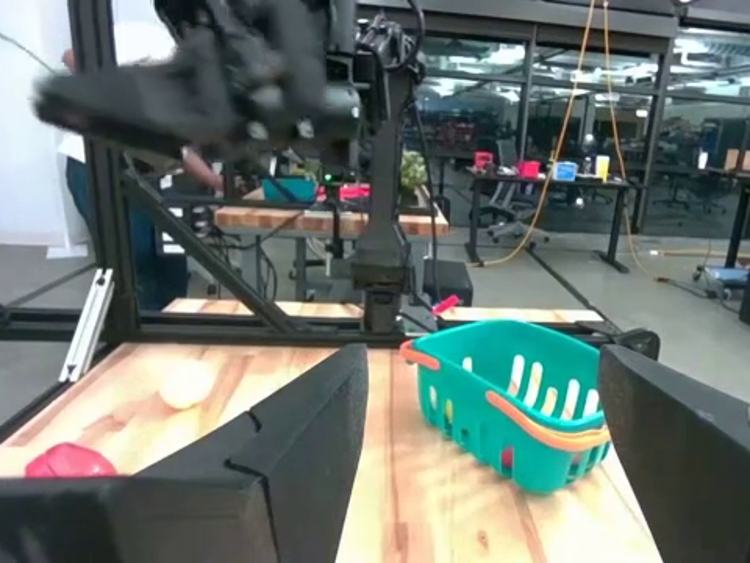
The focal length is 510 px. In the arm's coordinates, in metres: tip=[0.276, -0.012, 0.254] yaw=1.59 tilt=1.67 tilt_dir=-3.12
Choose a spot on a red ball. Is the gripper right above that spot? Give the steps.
Red ball: pixel (67, 460)
Where the gripper would land: below the picture
Offset right in the picture ≈ -0.293 m
Offset up in the picture ≈ 0.238 m
Picture right, in the arm's axes = (cos(yaw), sin(yaw)) = (cos(1.59), sin(1.59)) = (-0.019, 1.000)
Picture up, in the arm's axes = (-sin(yaw), cos(yaw)) = (-1.000, -0.019)
Move = offset right × picture right + offset up × picture up = -0.293 × (-0.019, 1.000) + 0.238 × (-1.000, -0.019) = (-0.232, -0.298) m
New position = tip + move = (0.276, -0.012) + (-0.232, -0.298) = (0.044, -0.310) m
Length of the move = √((-0.232)² + (-0.298)²) = 0.378 m
Lined up (within 0.02 m)? 0.378 ≥ 0.02, so no
